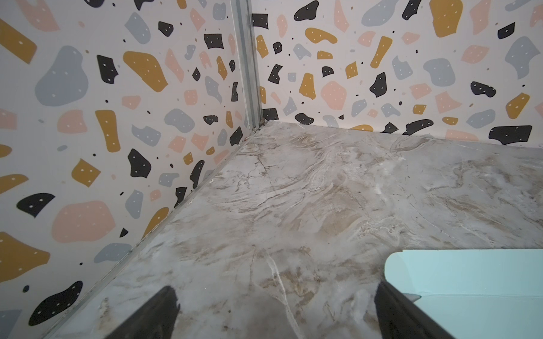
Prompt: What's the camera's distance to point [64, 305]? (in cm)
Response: Approximately 24.0 cm.

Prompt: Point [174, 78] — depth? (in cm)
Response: I'd estimate 34.2 cm.

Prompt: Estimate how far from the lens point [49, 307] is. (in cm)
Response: Depth: 22.8 cm.

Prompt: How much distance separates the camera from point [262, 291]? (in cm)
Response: Point [262, 291] sits about 19.5 cm away.

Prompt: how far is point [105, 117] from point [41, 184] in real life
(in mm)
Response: The distance is about 95 mm.

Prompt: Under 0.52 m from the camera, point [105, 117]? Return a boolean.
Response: true

